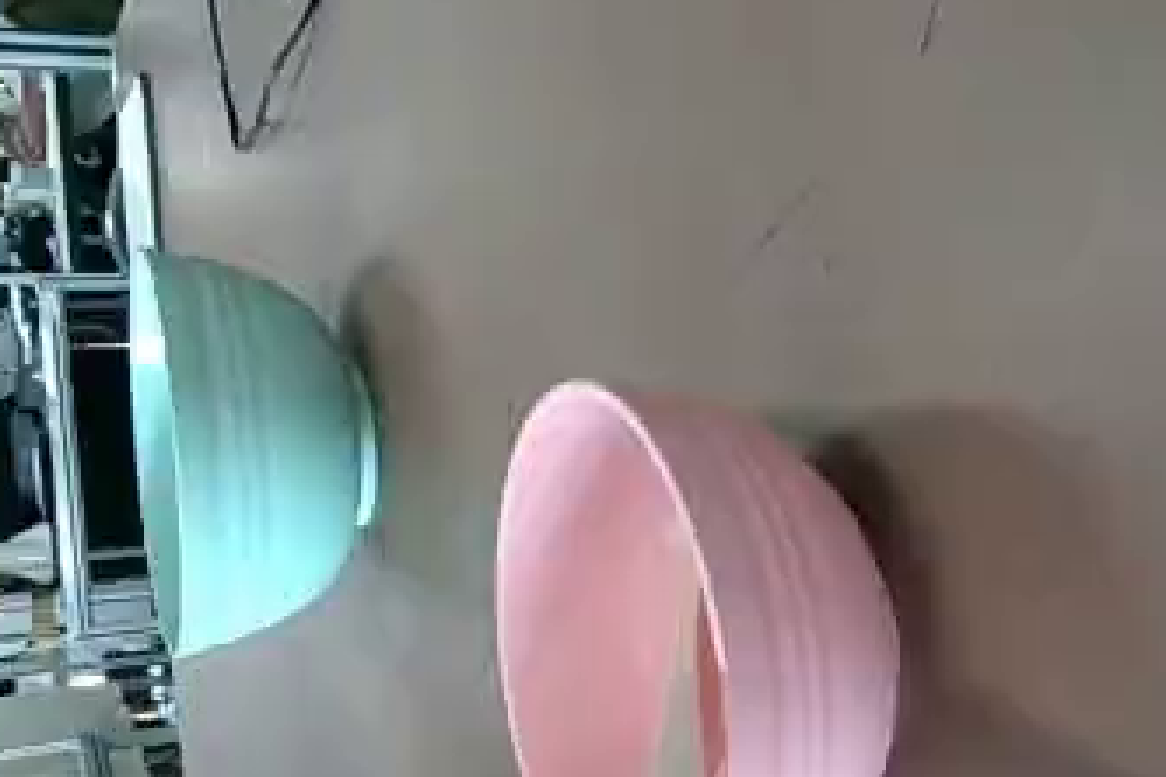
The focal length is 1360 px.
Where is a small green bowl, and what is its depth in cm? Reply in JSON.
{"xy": [253, 414], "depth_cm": 59.2}
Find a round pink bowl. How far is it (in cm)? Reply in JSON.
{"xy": [572, 652], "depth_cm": 32.8}
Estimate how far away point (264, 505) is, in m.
0.597
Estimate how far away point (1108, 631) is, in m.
0.226
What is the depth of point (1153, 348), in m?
0.211
